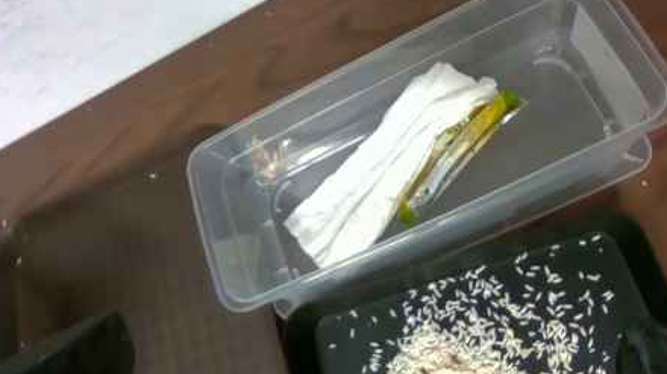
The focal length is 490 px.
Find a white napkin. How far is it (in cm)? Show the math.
Location: (337, 221)
Endpoints: (309, 253), (468, 78)
Span in pixels = sqrt((468 - 309)^2 + (253 - 78)^2) = 236 px
Real span ≈ 19.4 cm
Depth = focal length * real span / span in pixels = 490 * 19.4 / 236 = 40.3 cm
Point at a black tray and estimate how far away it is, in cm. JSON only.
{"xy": [320, 323], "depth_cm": 41.0}
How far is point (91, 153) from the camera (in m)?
0.539
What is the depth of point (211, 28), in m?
0.536
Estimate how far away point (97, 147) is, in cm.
53.8
